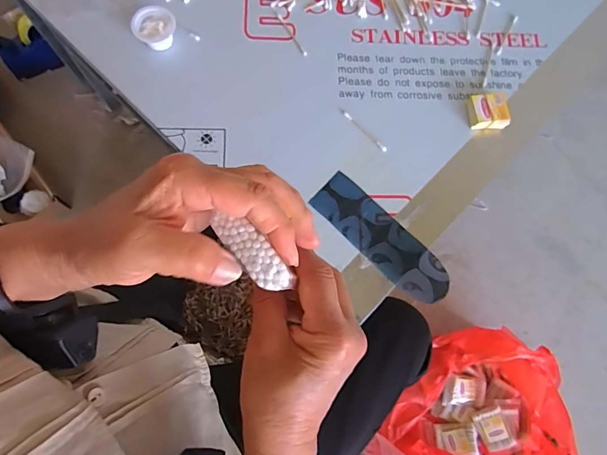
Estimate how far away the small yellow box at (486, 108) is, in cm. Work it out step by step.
Edges: (467, 111), (510, 111)
Physical size ≈ 5.6 cm
Size in pixels = 510 - 467 = 43 px
Focal length ≈ 410 px
Distance = focal length × physical size / size in pixels = 410 × 5.6 / 43 = 53.4 cm
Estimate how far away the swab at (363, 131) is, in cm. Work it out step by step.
Edges: (339, 109), (386, 151)
Physical size ≈ 8.2 cm
Size in pixels = √((386 - 339)² + (151 - 109)²) = 63 px
Distance = focal length × physical size / size in pixels = 410 × 8.2 / 63 = 53.4 cm
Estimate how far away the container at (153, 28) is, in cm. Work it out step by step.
Edges: (130, 27), (176, 27)
Physical size ≈ 6.0 cm
Size in pixels = 176 - 130 = 46 px
Distance = focal length × physical size / size in pixels = 410 × 6.0 / 46 = 53.5 cm
